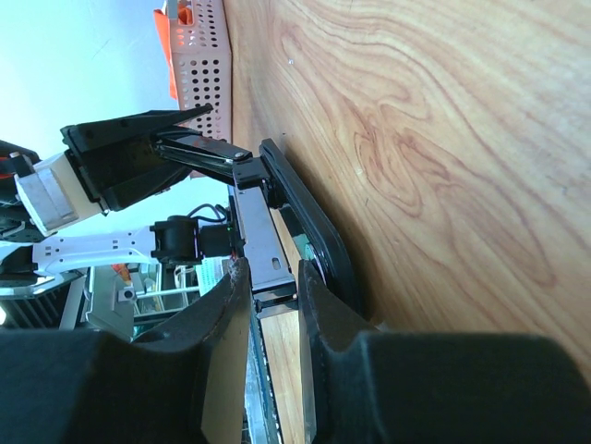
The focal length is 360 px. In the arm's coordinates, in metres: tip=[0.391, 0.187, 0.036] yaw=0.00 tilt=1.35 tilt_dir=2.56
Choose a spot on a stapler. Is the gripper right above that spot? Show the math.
Stapler: pixel (297, 208)
Where the gripper would land: (277, 267)
Error right in the image: about -0.023 m (as if seen from straight overhead; perspective puts the point's pixel right of the landing spot)
Error up in the image: about 0.018 m
Image right, in the arm's axes = (cos(yaw), sin(yaw)) = (cos(0.00), sin(0.00)) = (1.000, 0.000)
Image up, in the arm's axes = (-sin(yaw), cos(yaw)) = (0.000, 1.000)
Move = error right * image right + error up * image up = -0.023 * (1.000, 0.000) + 0.018 * (0.000, 1.000) = (-0.023, 0.018) m
New position = tip + move = (0.391, 0.187) + (-0.023, 0.018) = (0.368, 0.205) m
Distance to move = sqrt((-0.023)^2 + 0.018^2) = 0.029 m
Lined up (within 0.02 m)? 0.029 >= 0.02, so no
